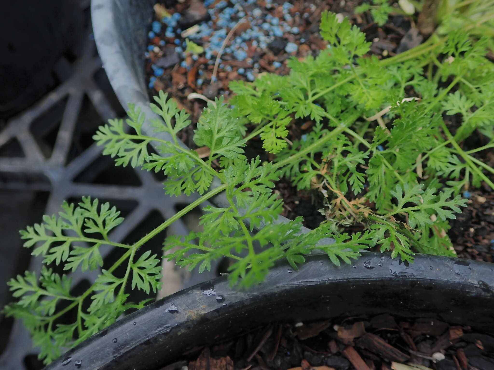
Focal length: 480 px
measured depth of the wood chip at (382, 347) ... 24 cm
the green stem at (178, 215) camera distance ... 22 cm
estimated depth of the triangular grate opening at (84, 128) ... 36 cm
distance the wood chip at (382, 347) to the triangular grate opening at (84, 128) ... 26 cm
